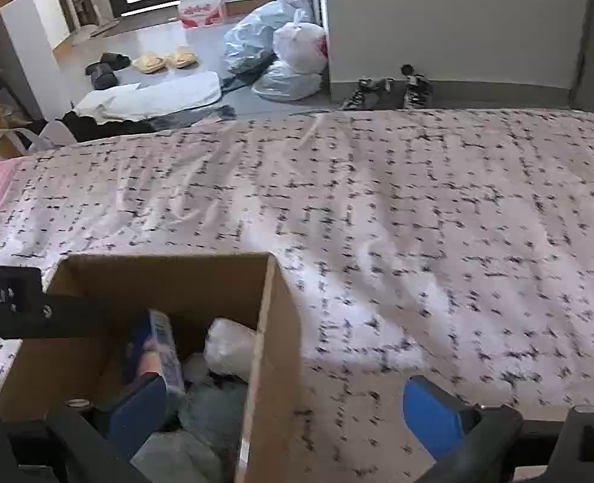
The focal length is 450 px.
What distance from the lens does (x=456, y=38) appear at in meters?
1.331

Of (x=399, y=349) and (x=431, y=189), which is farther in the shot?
(x=431, y=189)

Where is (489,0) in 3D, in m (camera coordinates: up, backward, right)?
(0.803, -1.217, 0.635)

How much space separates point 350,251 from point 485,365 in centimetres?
15.7

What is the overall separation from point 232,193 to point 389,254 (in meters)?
0.189

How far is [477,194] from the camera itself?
0.433m

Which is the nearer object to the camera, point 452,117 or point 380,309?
point 380,309

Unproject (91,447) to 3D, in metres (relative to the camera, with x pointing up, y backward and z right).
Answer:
(-0.037, -0.068, -0.037)

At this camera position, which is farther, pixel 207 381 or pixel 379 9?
pixel 379 9

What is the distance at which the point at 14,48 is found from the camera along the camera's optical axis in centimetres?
131.4

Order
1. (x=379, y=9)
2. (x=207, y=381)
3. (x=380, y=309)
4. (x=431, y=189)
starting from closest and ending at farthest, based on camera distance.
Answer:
(x=207, y=381) → (x=380, y=309) → (x=431, y=189) → (x=379, y=9)

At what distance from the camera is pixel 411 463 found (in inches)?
9.75

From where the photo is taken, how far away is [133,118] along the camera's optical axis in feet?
5.150

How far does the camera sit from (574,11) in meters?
1.177

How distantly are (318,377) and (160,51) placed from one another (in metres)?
2.232

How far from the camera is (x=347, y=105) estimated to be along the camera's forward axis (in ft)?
4.405

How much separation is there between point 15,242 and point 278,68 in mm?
1232

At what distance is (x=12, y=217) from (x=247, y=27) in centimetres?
131.6

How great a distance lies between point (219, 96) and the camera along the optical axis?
1596 mm

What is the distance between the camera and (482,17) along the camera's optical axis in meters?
1.266

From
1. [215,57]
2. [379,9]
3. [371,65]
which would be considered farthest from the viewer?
[215,57]

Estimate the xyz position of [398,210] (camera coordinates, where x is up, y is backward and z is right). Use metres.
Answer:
(0.030, -0.427, 0.099)

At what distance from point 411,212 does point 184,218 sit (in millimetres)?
229
